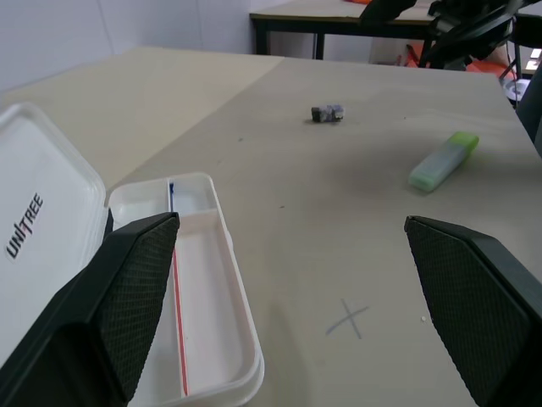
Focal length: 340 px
Q: The surface at (x=153, y=321): more than 11cm from the lens or not?
A: no
Q: Given 7cm, is the surface at (x=29, y=202) nearer the camera than that?
A: no
Q: The surface at (x=363, y=127) and the surface at (x=425, y=290): which is further from the camera?
A: the surface at (x=363, y=127)
Q: Less than 40cm from the camera: is that where the surface at (x=263, y=322) is?
A: yes
